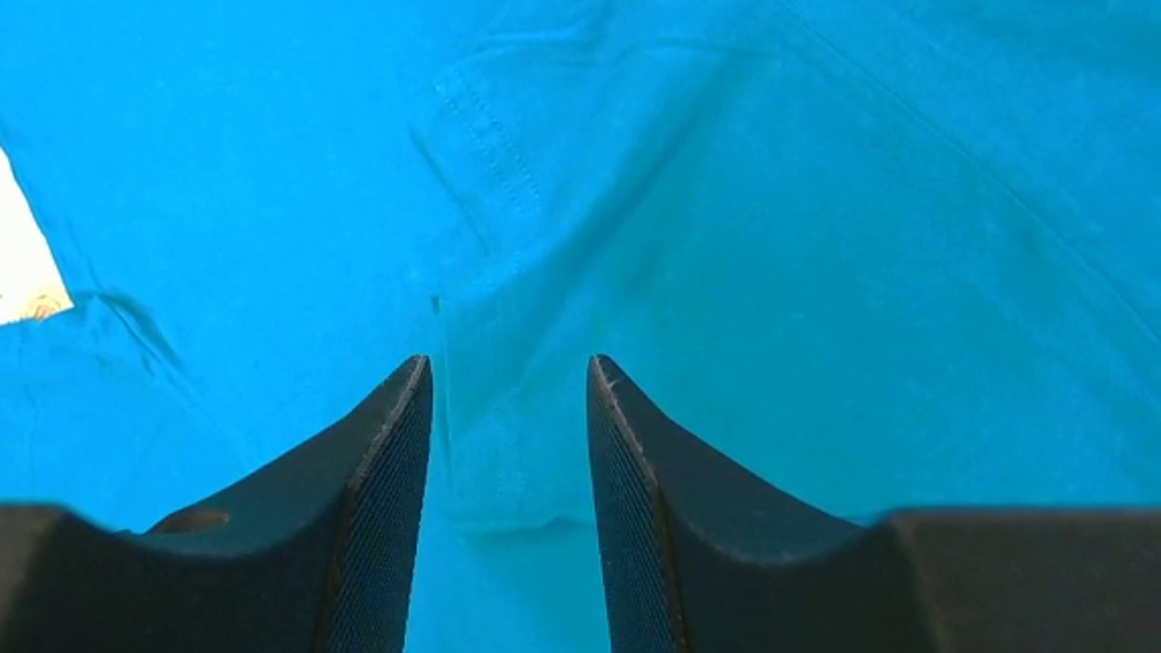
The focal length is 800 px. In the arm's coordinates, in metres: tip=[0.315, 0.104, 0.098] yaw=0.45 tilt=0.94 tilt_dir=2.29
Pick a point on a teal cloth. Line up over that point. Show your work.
Teal cloth: pixel (749, 89)
Going straight down, the gripper lands at: (607, 344)
Error right in the picture ≈ 0.040 m
Error up in the picture ≈ 0.069 m
Picture right, in the arm's axes = (cos(yaw), sin(yaw)) = (cos(0.45), sin(0.45)) = (0.900, 0.435)
Picture up, in the arm's axes = (-sin(yaw), cos(yaw)) = (-0.435, 0.900)
Move = error right × picture right + error up × picture up = 0.040 × (0.900, 0.435) + 0.069 × (-0.435, 0.900) = (0.006, 0.080) m
New position = tip + move = (0.315, 0.104) + (0.006, 0.080) = (0.321, 0.184) m
Length of the move = √(0.006² + 0.080²) = 0.080 m
Lined up already (within 0.02 m)? 0.080 ≥ 0.02, so no
